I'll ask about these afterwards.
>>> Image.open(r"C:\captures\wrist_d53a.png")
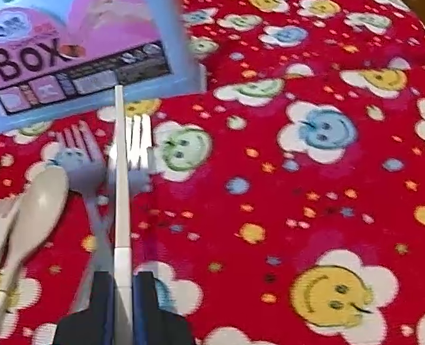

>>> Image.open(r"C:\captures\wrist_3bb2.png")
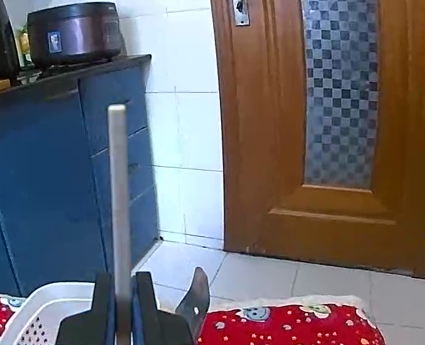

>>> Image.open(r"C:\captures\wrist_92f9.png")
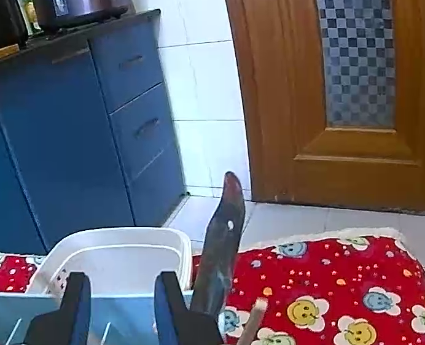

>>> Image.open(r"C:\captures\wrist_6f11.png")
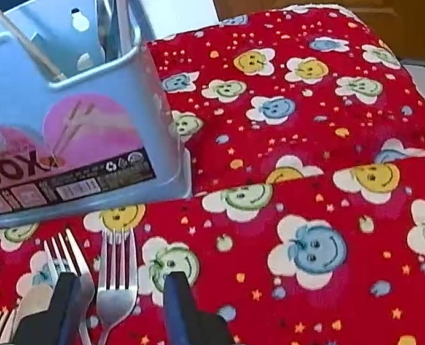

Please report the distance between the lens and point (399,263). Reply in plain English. I'd estimate 0.164 meters.
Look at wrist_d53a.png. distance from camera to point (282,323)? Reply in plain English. It's roughly 0.122 meters from the lens.
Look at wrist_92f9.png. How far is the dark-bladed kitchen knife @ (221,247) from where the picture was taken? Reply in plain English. Roughly 0.164 meters.
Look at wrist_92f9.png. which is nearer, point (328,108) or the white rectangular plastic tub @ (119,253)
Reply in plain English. The white rectangular plastic tub @ (119,253) is nearer.
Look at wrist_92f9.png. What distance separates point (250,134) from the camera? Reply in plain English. Its depth is about 1.386 meters.
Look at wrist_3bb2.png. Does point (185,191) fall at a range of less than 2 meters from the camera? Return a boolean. true
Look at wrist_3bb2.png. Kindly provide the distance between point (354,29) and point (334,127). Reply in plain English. Looks like 0.332 meters.
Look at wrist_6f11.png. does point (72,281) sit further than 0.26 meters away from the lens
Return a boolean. false
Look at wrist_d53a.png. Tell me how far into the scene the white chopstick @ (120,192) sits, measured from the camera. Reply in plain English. Around 0.147 meters.
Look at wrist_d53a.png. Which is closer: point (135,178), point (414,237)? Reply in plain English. Looks like point (414,237).
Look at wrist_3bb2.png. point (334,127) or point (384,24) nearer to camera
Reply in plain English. Point (384,24) is nearer the lens.
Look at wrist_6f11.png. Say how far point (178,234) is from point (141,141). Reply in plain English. My estimate is 0.055 meters.
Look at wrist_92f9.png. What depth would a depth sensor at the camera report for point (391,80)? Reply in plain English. Estimated at 1.134 meters.
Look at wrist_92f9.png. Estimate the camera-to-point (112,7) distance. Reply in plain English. Maybe 1.086 meters.
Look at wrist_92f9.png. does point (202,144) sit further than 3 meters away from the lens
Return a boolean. false
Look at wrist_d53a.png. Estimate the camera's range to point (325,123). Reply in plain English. Its depth is about 0.186 meters.
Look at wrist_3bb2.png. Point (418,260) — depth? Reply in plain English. Estimated at 1.279 meters.
